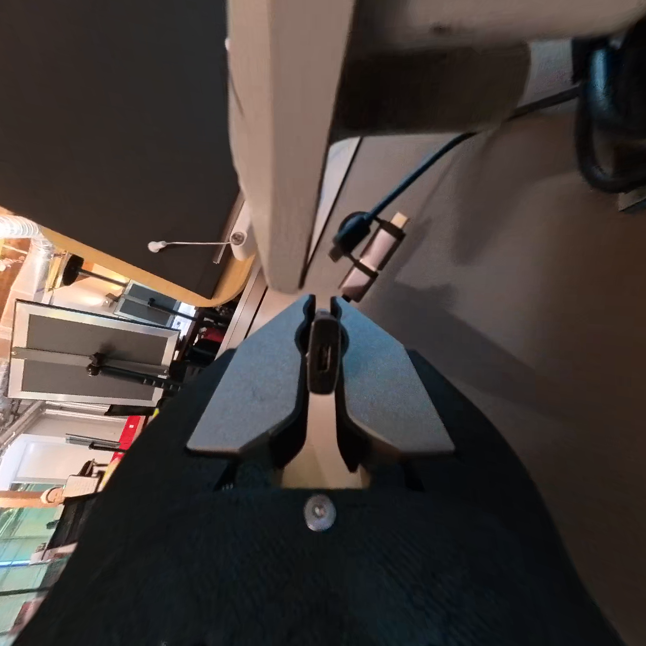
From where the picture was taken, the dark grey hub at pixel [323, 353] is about 8.2cm away.
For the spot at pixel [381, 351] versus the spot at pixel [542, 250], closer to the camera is the spot at pixel [381, 351].
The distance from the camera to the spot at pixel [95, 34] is 27.5cm.
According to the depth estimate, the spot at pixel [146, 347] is 68.6cm from the camera.
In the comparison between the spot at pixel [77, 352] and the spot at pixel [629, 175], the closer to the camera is the spot at pixel [629, 175].
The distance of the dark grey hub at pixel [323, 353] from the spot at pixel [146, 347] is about 75.4cm.
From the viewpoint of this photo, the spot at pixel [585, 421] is 8.8cm away.
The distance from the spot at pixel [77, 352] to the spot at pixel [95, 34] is 61.4cm.
